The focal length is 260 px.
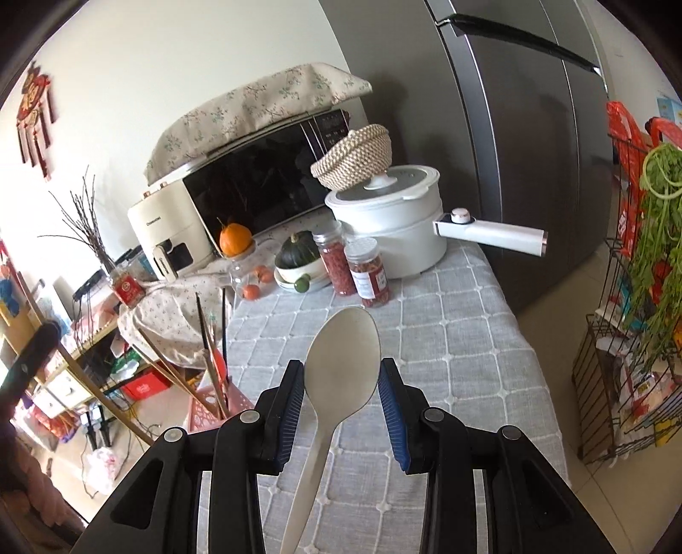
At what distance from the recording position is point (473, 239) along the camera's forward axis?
407 millimetres

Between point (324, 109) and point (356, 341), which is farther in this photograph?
point (324, 109)

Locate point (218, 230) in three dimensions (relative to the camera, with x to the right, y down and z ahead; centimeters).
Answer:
(-33.1, -18.5, 62.7)

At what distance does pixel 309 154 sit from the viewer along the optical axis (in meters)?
0.592

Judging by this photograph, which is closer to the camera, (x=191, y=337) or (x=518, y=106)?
(x=518, y=106)

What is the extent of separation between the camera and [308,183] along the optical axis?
64.2cm

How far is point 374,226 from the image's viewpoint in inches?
17.43

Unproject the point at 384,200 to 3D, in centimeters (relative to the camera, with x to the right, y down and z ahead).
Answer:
(6.8, -16.1, 40.1)

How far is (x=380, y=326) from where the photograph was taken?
0.448m

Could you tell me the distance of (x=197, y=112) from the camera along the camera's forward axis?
0.436 metres

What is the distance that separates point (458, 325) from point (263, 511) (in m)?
0.395

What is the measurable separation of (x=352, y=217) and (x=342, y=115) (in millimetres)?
342

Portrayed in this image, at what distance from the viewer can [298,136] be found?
55.5 cm

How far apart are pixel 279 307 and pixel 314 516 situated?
44.1cm

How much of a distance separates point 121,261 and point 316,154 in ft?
2.635

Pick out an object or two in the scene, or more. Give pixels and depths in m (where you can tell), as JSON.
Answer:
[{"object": "dark squash", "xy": [299, 256], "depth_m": 0.562}, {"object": "table", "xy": [448, 341], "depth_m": 0.374}, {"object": "pink basket", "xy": [213, 411], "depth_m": 0.314}, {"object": "wire rack", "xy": [618, 384]}]

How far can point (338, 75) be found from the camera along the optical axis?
0.458 metres

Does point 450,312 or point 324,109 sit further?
point 324,109
